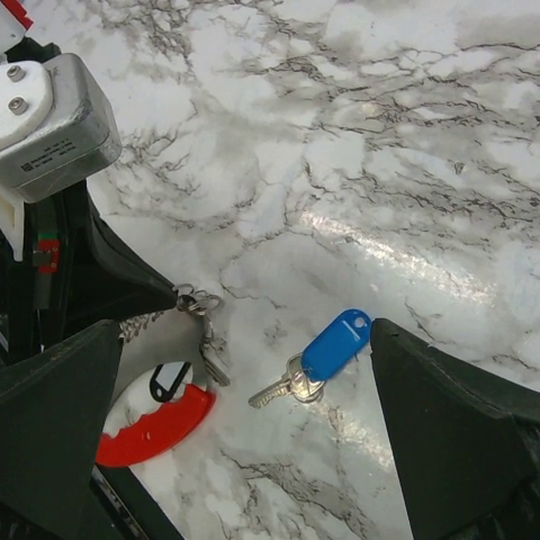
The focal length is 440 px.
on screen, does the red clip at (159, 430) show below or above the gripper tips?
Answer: below
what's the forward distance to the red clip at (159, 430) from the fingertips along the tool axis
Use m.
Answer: about 0.029 m
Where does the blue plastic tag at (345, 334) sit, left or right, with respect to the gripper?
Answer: right
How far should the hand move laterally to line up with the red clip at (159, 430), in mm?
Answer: 62 mm left
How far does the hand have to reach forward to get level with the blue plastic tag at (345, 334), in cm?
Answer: about 5.1 cm
